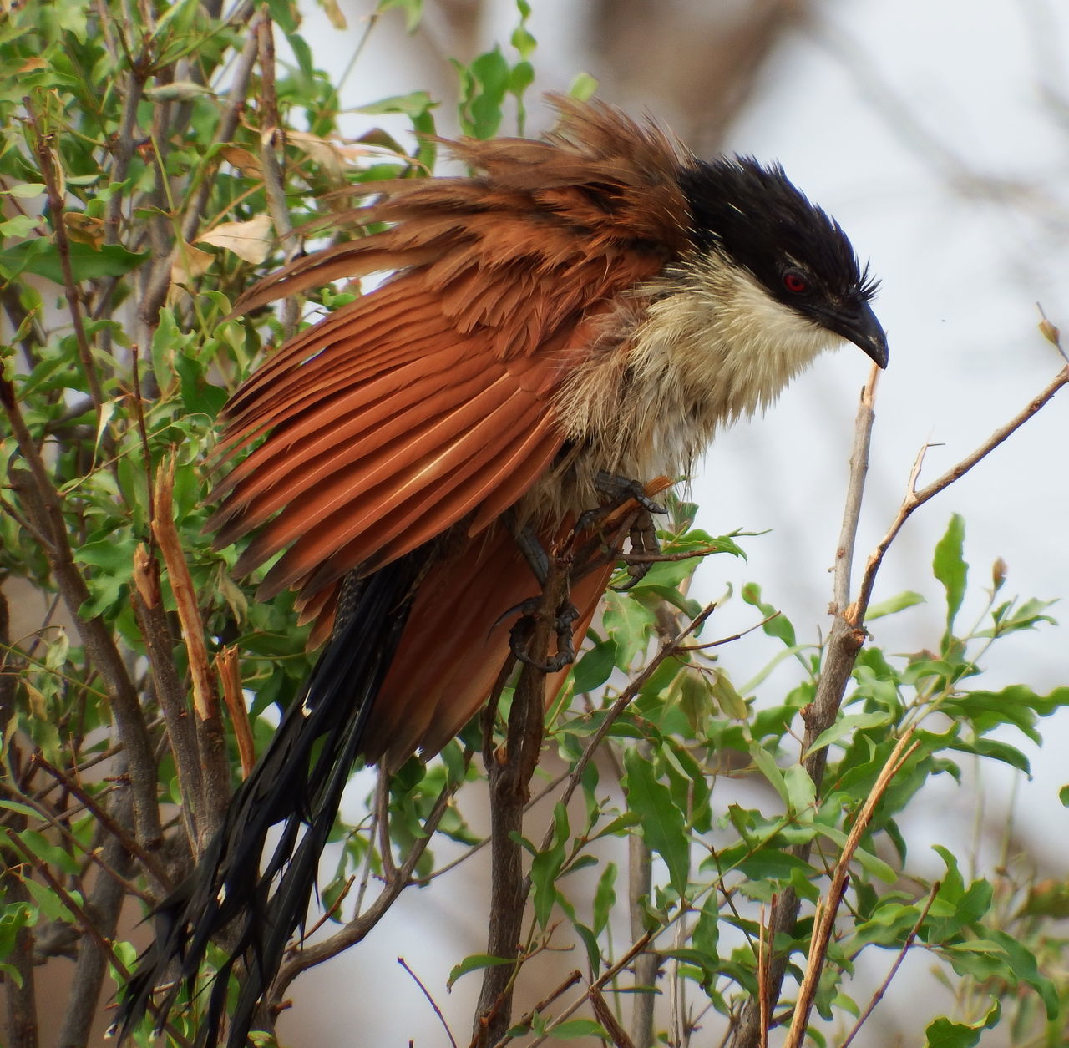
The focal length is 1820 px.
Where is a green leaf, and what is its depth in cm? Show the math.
Location: (659, 818)
Edges: (629, 750), (686, 893)
Size in the image = sqrt((686 - 629)^2 + (893 - 750)^2) = 154 px
Actual size: about 4.6 cm
Distance = focal length * actual size / size in the image = 1820 * 4.6 / 154 = 54.4 cm
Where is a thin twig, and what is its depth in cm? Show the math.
Location: (197, 661)
Edges: (168, 456), (220, 824)
Size in the image = sqrt((220 - 168)^2 + (824 - 456)^2) = 372 px
Actual size: about 10.8 cm
Distance = focal length * actual size / size in the image = 1820 * 10.8 / 372 = 52.8 cm
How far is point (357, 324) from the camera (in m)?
0.601
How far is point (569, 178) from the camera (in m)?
0.645
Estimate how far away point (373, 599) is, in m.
0.592
